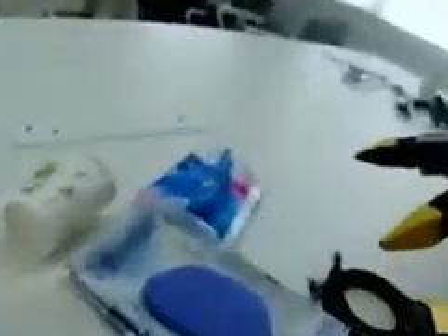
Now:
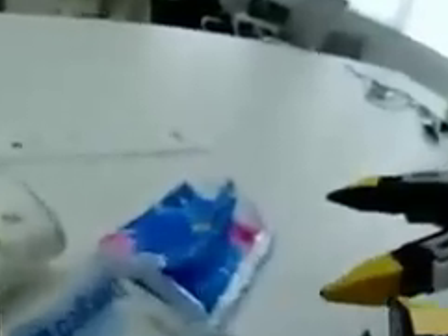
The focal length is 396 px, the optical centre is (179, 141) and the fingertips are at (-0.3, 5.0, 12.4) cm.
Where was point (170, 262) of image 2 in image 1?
[192, 203]
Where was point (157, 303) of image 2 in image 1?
[182, 233]
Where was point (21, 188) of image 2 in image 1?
[83, 154]
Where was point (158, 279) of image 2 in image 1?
[183, 216]
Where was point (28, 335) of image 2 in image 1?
[96, 256]
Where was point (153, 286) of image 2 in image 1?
[178, 222]
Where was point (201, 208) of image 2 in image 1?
[205, 171]
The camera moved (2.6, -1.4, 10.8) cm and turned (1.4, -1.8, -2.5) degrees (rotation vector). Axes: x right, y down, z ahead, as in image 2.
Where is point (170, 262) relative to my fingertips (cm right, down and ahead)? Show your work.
In image 1: (192, 203)
Lens distortion: too large to triangulate
Estimated depth ≈ 27.0 cm
Right of the camera ≈ -0.7 cm
Down from the camera ≈ 8.5 cm
From the fingertips = (right, down, depth) - fingertips = (-0.7, 8.5, 27.0) - (-0.3, 5.0, 12.4) = (-0.4, 3.5, 14.6) cm
Between the fingers? no
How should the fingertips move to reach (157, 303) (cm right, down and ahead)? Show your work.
In image 1: (182, 233)
Lens distortion: too large to triangulate
Estimated depth ≈ 24.2 cm
Right of the camera ≈ -1.5 cm
Down from the camera ≈ 10.5 cm
From the fingertips = (right, down, depth) - fingertips = (-1.5, 10.5, 24.2) - (-0.3, 5.0, 12.4) = (-1.2, 5.5, 11.8) cm
Between the fingers? no
